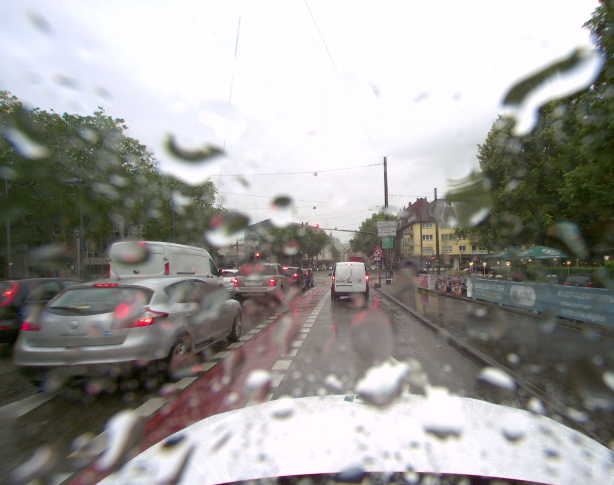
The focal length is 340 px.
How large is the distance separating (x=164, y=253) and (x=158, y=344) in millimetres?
8224

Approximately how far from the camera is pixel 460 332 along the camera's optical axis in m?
6.63

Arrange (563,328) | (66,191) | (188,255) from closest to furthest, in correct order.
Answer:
(563,328) → (188,255) → (66,191)

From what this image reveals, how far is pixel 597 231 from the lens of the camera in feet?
97.6

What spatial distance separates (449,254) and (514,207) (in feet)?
146

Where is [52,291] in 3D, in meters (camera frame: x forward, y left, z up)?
(4.60, 2.94, -0.59)

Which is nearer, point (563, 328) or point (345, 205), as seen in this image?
point (563, 328)

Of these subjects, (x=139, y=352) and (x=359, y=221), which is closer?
(x=139, y=352)

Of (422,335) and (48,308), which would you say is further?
(422,335)

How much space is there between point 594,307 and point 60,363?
8.55m

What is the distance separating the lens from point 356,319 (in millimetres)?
14560

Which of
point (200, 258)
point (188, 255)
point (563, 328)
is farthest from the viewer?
point (200, 258)

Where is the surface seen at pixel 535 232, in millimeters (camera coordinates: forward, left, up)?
(29600, -22179, 1090)

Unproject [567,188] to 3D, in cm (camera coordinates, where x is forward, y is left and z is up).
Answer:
(1015, -874, 183)

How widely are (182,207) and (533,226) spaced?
53039mm

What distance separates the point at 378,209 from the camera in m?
31.9

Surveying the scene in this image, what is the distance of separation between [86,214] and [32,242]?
71.2 feet

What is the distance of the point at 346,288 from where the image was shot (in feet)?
48.3

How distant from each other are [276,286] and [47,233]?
46.6 metres

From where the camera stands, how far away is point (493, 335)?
6048 mm

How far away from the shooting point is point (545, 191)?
28488mm

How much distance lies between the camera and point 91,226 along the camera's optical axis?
50607 millimetres

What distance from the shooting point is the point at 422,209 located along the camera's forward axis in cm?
3065
